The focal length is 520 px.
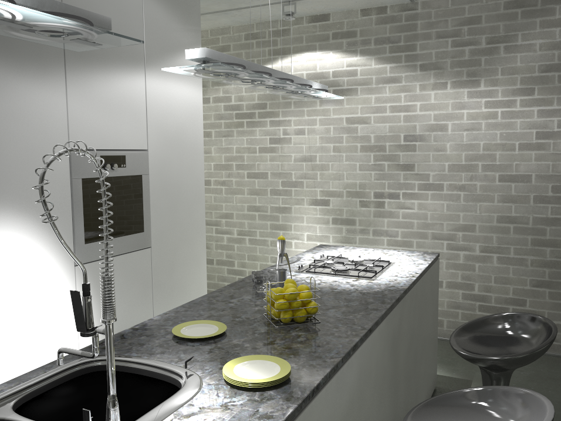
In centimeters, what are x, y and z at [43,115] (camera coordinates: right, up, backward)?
(-133, 53, -290)

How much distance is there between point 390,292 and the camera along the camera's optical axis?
2.64m

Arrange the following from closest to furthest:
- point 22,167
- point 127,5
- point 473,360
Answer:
point 473,360 < point 22,167 < point 127,5

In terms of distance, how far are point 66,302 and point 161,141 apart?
1343mm

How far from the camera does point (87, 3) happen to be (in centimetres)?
315

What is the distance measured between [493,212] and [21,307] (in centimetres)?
363

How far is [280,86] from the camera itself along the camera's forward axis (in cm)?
272

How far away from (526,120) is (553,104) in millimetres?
224

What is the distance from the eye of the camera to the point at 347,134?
491 centimetres

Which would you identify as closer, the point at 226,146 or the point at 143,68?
the point at 143,68

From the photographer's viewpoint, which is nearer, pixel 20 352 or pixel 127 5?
pixel 20 352

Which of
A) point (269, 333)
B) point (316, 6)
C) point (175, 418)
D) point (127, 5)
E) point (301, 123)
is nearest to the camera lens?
point (175, 418)

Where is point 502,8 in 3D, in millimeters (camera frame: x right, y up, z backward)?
(1813, 1648, -4233)

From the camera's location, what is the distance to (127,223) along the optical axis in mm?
3535

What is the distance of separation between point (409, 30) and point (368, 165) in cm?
124

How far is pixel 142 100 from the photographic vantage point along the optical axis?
363 centimetres

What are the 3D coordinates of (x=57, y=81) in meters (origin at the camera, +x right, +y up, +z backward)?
(-1.28, 0.74, -2.98)

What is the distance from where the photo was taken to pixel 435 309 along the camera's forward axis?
359 cm

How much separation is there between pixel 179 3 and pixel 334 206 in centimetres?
229

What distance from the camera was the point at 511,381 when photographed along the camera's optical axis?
3.85 m

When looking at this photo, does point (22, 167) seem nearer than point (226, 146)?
Yes

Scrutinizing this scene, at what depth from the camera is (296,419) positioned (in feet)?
4.82

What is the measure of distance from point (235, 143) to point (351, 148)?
4.18 ft
